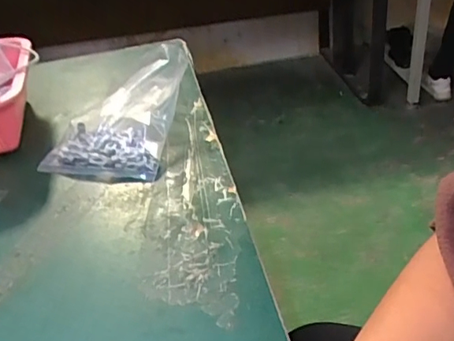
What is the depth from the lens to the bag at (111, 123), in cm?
59.5
